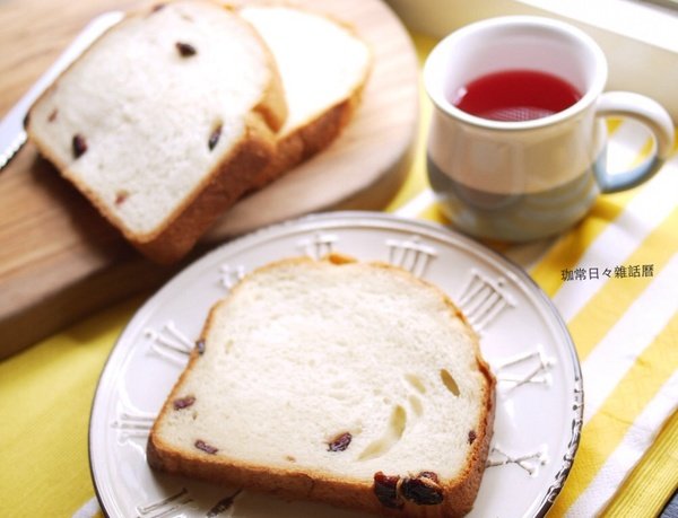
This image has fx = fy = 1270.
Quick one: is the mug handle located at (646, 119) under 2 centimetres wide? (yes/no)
No
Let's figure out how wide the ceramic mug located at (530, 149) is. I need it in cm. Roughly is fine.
11 centimetres
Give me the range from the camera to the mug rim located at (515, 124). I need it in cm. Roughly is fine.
58 centimetres
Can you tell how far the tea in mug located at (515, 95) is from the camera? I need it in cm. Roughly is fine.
62 centimetres
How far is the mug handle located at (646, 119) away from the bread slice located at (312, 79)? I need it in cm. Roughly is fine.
20 centimetres
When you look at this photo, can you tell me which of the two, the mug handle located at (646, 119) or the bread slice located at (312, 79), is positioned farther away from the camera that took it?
The bread slice
